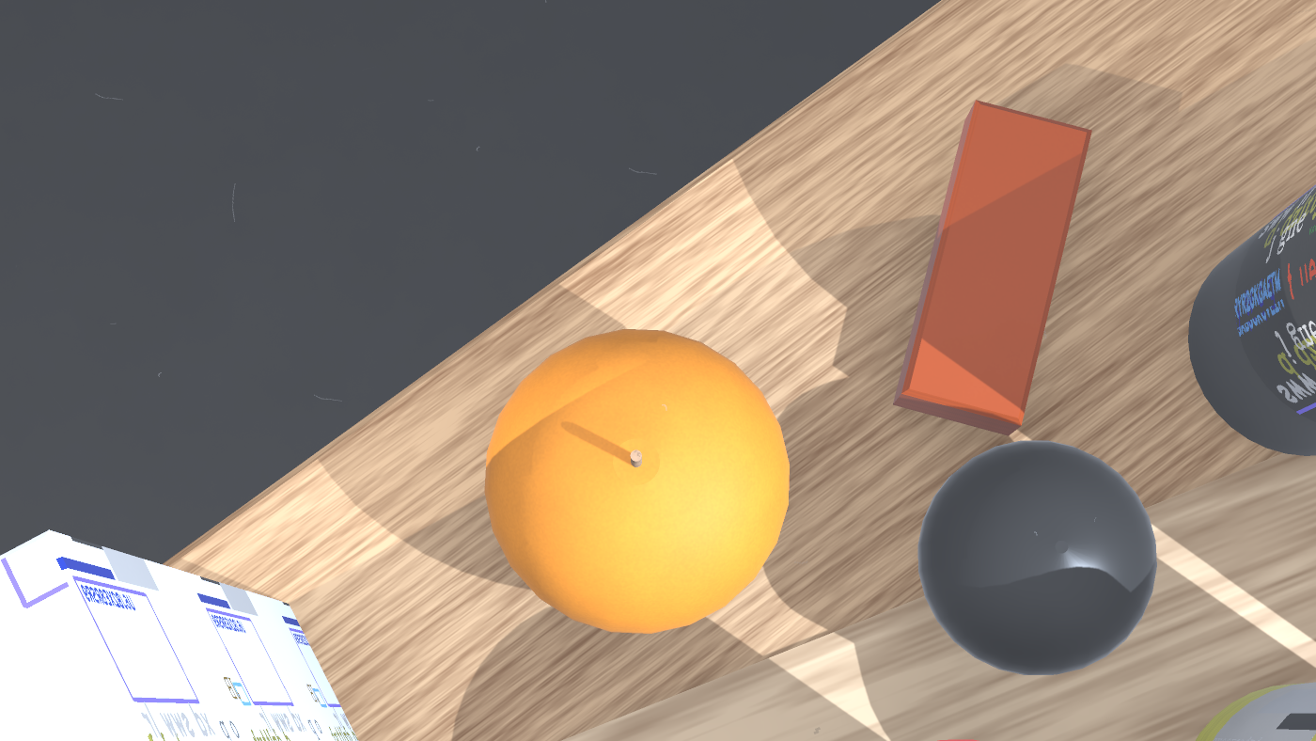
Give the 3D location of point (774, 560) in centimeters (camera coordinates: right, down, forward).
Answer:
(3.0, 4.9, 47.9)

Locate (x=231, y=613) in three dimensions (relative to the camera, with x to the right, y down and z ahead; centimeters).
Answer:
(-9.0, 5.1, 39.3)

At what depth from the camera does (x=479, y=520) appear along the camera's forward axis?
48.0cm

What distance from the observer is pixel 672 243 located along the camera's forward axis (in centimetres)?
49.4

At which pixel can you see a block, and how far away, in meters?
[993, 268], 0.473 meters

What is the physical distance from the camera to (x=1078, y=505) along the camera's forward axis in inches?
16.75

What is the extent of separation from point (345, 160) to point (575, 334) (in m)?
0.843

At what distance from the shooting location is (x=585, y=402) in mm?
421

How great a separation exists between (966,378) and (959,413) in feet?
0.033

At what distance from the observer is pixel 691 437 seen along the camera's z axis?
41.8 cm

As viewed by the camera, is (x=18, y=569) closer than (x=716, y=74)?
Yes

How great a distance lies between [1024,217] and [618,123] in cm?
84.8

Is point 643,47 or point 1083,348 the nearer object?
point 1083,348

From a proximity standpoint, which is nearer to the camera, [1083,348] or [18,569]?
[18,569]

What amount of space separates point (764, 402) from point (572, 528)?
0.191 ft

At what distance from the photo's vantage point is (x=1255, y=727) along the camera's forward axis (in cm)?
43.1

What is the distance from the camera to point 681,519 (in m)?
0.415

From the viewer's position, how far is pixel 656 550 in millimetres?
416
